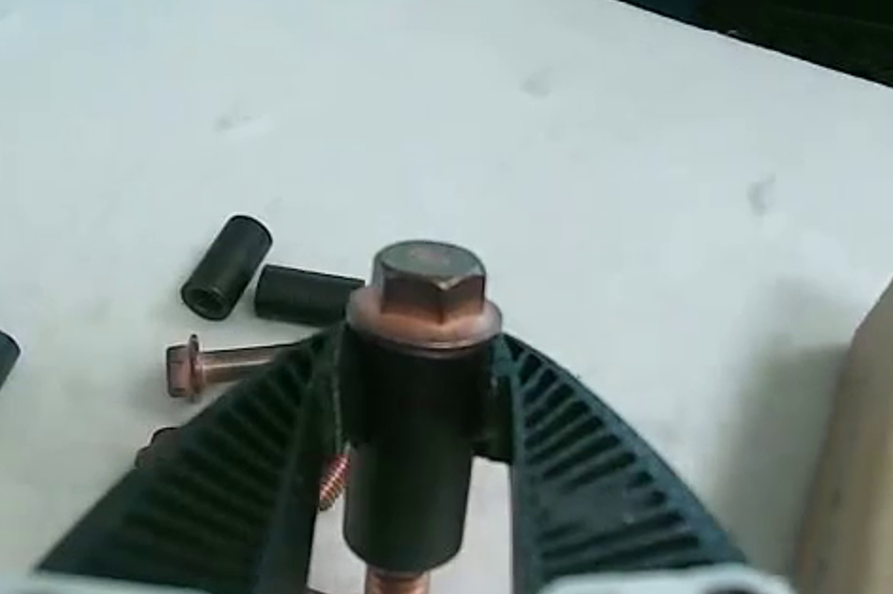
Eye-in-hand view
In the picture, if the copper-coloured hex-head bolt seen at (422, 301) slid a little to the left, would the sideways gap between the copper-coloured hex-head bolt seen at (422, 301) and the copper bolt seen at (192, 367) widen?
Options: no | yes

no

Starting at the copper-coloured hex-head bolt seen at (422, 301) and applying the offset to the copper bolt seen at (192, 367) twice, on which side of the copper bolt seen at (192, 367) do you land, right or left?
Options: left | right

left

Suppose the copper-coloured hex-head bolt seen at (422, 301) and the copper bolt seen at (192, 367) were aligned directly in front of the lens, one behind the other. Which would be hidden, the copper bolt seen at (192, 367) or the copper-coloured hex-head bolt seen at (422, 301)?
Options: the copper bolt | the copper-coloured hex-head bolt

the copper bolt

